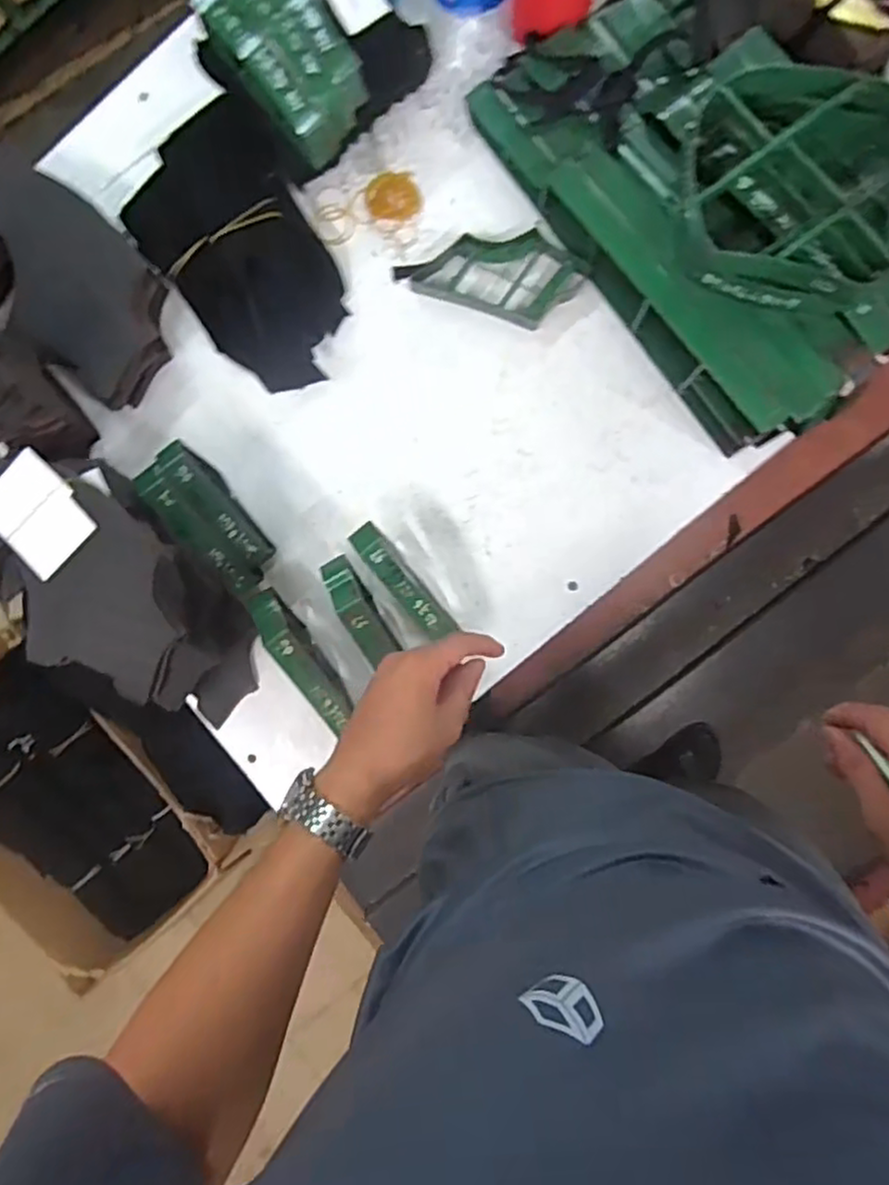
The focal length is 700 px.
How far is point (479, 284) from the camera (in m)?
0.77
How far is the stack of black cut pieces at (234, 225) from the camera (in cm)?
78.2
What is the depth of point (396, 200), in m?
0.80
